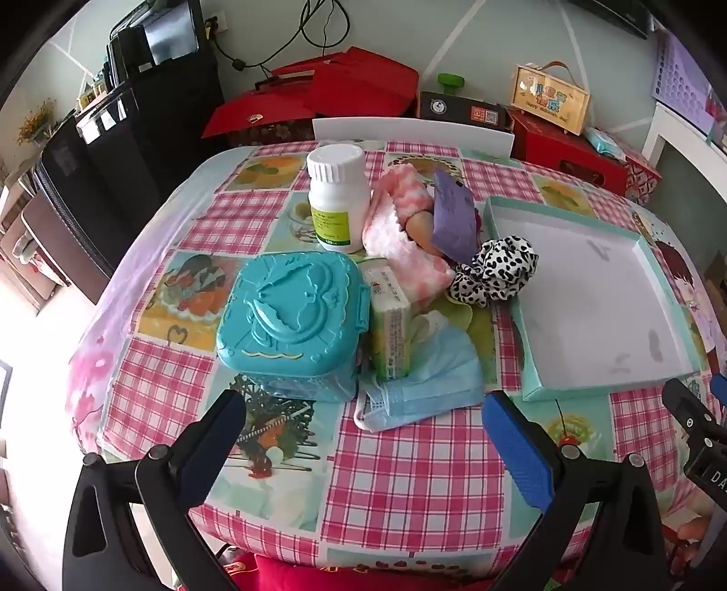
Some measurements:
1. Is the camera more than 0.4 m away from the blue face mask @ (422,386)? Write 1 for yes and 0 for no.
0
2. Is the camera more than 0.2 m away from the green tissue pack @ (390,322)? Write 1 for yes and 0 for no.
0
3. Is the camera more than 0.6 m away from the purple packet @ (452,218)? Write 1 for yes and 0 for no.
0
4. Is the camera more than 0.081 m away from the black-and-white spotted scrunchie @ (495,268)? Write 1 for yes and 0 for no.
1
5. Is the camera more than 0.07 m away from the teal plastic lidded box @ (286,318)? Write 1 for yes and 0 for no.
1
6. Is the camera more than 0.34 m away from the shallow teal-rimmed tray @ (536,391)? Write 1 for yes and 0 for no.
0
